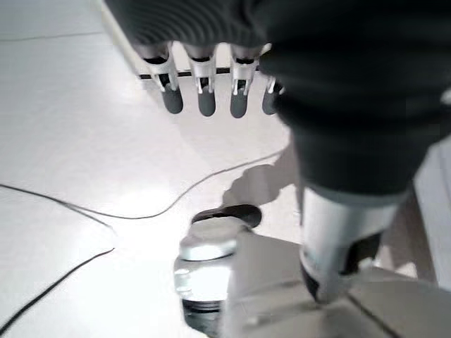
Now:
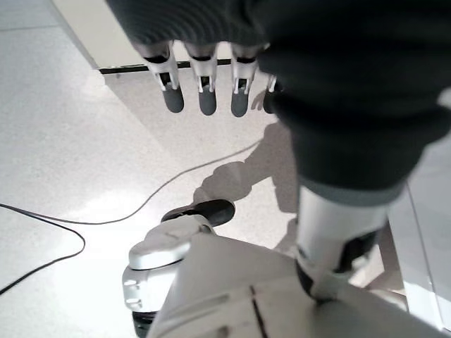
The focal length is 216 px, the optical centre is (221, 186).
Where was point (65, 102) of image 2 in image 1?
[106, 104]
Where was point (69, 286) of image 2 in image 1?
[104, 277]
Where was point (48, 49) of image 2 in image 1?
[92, 54]
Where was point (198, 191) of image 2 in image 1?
[227, 194]
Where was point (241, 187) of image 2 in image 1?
[269, 192]
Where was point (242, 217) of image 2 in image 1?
[269, 223]
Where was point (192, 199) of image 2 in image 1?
[220, 202]
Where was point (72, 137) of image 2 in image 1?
[112, 138]
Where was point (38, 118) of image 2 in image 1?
[82, 119]
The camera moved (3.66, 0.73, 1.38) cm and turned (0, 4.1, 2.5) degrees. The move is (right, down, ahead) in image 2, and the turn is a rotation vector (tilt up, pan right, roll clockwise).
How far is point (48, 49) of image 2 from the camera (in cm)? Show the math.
In image 1: (92, 54)
Lens distortion: too large to triangulate
Depth ~ 63.6 cm
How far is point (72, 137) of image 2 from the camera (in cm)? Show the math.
In image 1: (112, 138)
Lens distortion: too large to triangulate
Depth ~ 61.6 cm
